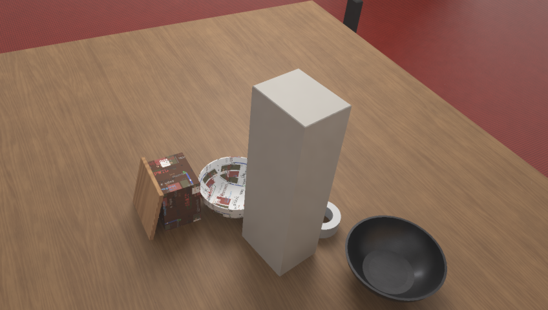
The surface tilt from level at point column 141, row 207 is 76°.
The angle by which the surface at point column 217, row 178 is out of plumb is 40°.
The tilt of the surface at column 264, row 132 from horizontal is 90°.
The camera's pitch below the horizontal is 42°.
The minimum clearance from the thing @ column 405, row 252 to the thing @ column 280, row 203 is 0.033 meters.
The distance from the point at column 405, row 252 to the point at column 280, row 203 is 0.213 meters.
